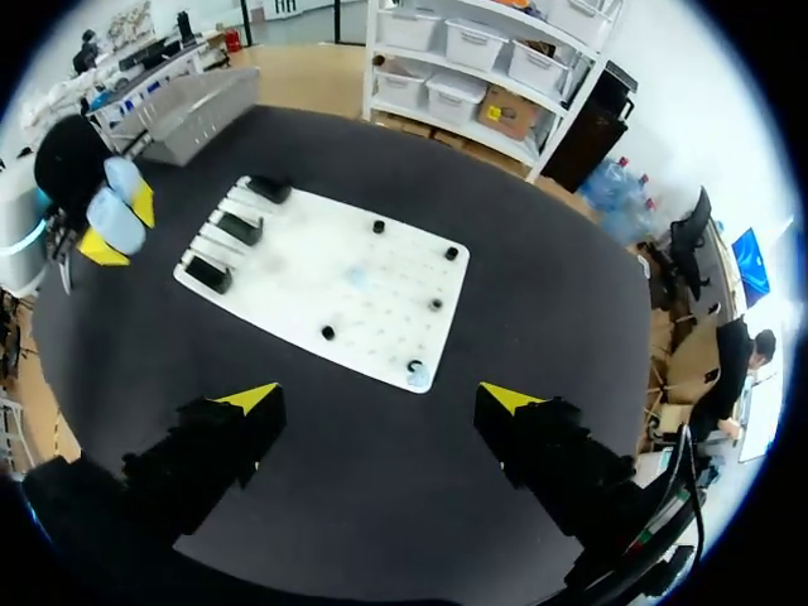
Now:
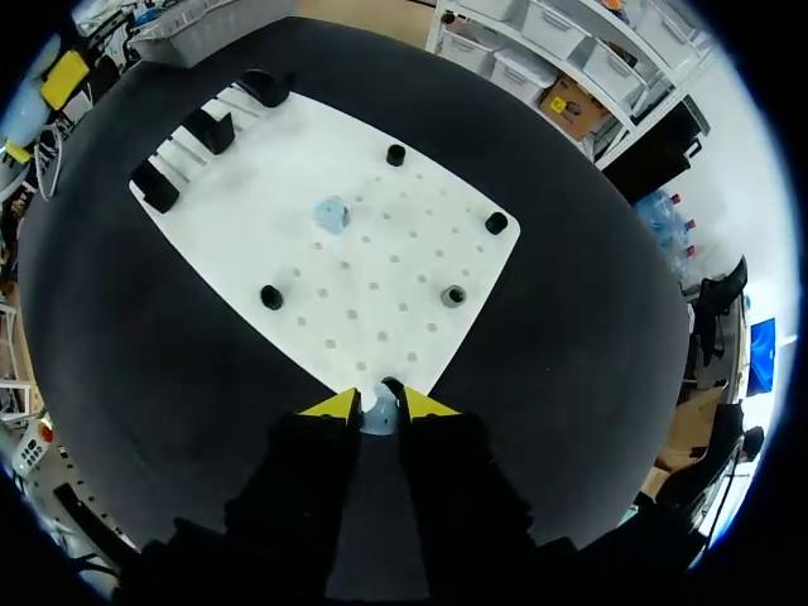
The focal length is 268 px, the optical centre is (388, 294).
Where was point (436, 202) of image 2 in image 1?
[411, 251]
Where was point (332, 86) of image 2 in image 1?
[316, 177]
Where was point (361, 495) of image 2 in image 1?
[415, 450]
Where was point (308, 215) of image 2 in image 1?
[335, 278]
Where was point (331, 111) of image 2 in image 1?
[325, 201]
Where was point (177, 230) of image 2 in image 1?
[238, 305]
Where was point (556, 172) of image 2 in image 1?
[489, 199]
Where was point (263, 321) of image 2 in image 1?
[326, 350]
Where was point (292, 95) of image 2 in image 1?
[292, 192]
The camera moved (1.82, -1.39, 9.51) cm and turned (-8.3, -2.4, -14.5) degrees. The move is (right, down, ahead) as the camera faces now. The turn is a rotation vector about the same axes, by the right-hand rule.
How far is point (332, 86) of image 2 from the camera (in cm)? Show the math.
Match in image 1: (316, 177)
Lens distortion: too large to triangulate
Estimated depth: about 18.7 cm
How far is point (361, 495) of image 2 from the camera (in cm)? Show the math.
Match in image 1: (415, 450)
Lens distortion: too large to triangulate
Estimated depth: about 12.9 cm
